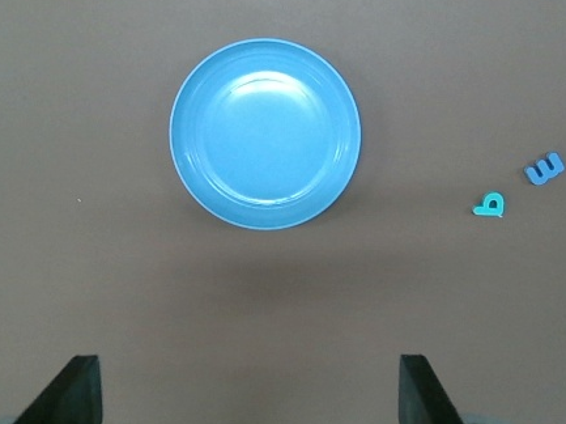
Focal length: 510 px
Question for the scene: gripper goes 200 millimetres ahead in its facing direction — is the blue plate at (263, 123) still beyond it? Yes
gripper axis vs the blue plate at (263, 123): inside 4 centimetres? No
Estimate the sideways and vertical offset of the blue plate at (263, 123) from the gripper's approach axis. 12 millimetres to the left and 83 millimetres up
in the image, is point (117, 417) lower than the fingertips Yes
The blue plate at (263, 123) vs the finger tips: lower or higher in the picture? Higher
